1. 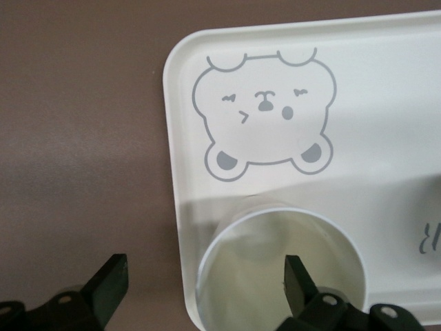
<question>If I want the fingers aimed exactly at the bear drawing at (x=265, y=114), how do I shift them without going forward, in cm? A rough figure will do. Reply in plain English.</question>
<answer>Just 4 cm right and 10 cm up.</answer>
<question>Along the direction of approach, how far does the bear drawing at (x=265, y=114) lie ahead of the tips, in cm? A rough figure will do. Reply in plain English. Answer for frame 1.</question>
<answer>About 4 cm, forward only.</answer>
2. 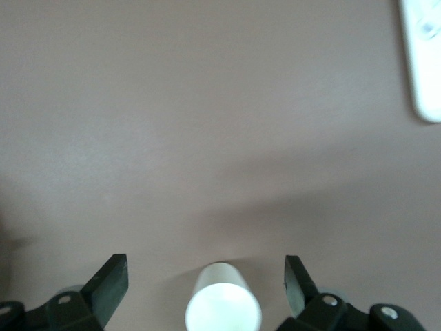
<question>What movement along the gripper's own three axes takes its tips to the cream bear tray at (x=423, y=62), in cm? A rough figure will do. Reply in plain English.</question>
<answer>That's 29 cm right, 19 cm up and 22 cm forward.</answer>
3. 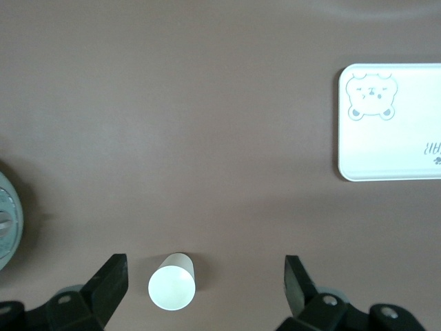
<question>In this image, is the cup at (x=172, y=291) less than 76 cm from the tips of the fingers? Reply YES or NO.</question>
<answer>YES.</answer>
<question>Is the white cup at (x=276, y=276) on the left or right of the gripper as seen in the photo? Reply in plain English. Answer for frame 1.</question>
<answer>My answer: right.</answer>
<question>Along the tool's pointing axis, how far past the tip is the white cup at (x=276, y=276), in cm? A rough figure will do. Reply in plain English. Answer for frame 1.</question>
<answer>The white cup at (x=276, y=276): 3 cm.</answer>
